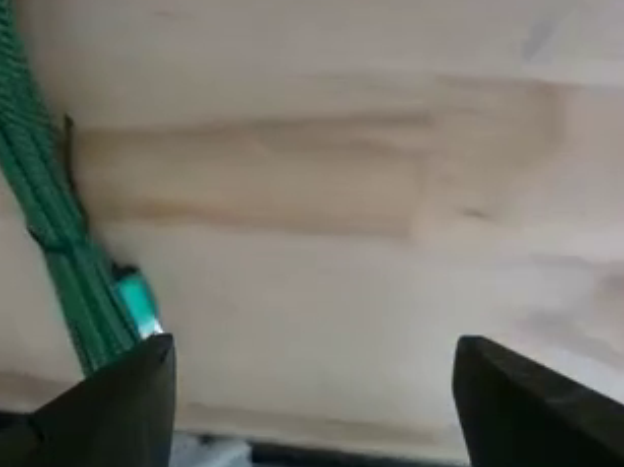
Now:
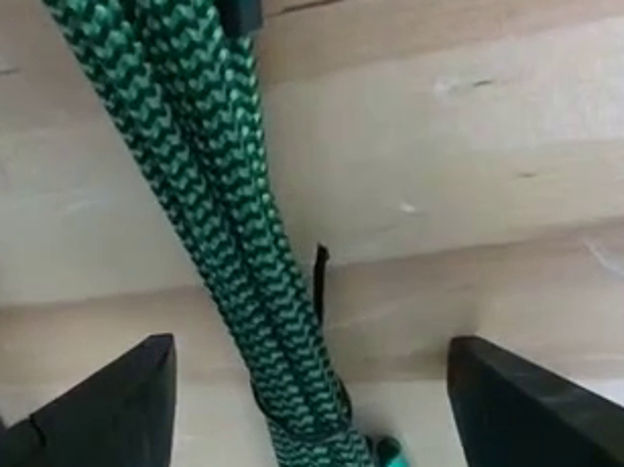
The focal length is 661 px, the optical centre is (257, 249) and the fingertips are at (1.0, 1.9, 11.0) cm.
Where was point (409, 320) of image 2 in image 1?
[134, 175]
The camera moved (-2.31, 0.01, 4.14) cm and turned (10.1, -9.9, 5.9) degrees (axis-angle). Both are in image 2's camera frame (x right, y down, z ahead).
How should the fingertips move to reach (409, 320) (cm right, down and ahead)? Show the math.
In image 1: (134, 175)
Lens distortion: small
With the camera's turn undone = (134, 175) rotated by (-10.1, 9.9, -5.9) degrees = (249, 299)
Parallax in x = 249 - 409 = -160 px
Pixels from centre = 249 - 257 = -8 px
Depth = (focal length × move right - pixels from centre × move ahead) / parallax = (661 × (-2.31) - (-8) × 4.14) / (-160) = (-1526.91 - (-33.12)) / (-160) = -1493.79 / (-160) = 9.3 cm
Right of the camera = (x - centre x) × depth / focal length = (409 - 257) × 9.3 / 661 = 2.1 cm
Down from the camera = (y - centre y) × depth / focal length = (320 - 249) × 9.3 / 661 = 1.0 cm
From the fingertips = (right, down, depth) - fingertips = (2.1, 1.0, 9.3) - (1.0, 1.9, 11.0) = (1.1, -0.9, -1.7) cm
Would the fingertips close on that exact spot? maybe
